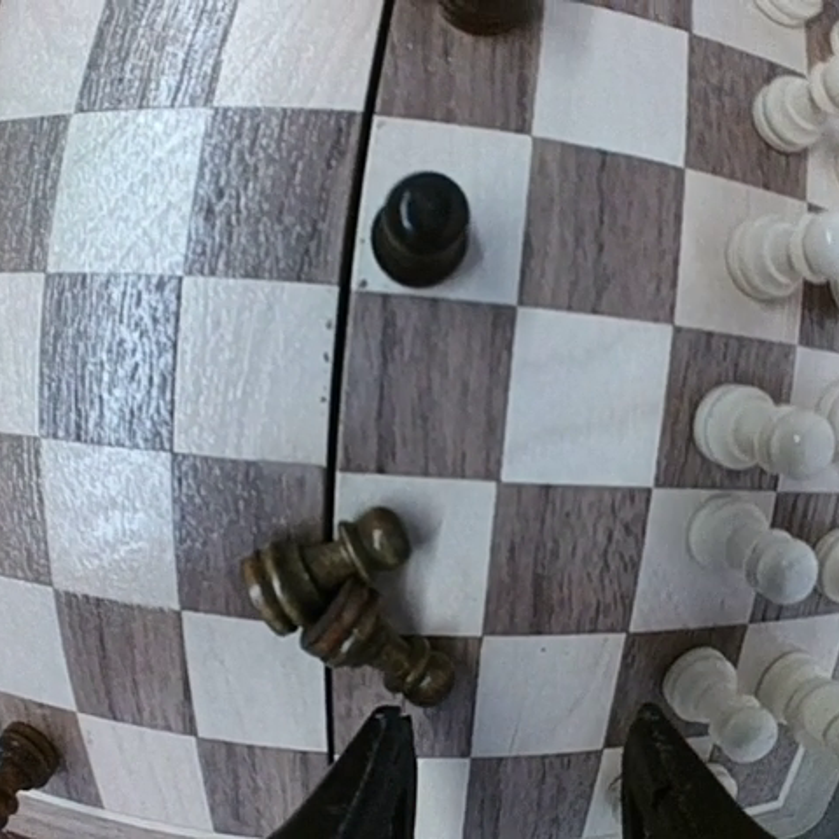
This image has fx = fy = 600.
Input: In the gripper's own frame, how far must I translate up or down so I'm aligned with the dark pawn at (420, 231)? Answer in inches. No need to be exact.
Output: Move the gripper 3 in up.
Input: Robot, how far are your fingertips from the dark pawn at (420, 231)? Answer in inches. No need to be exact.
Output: Something like 3 in.
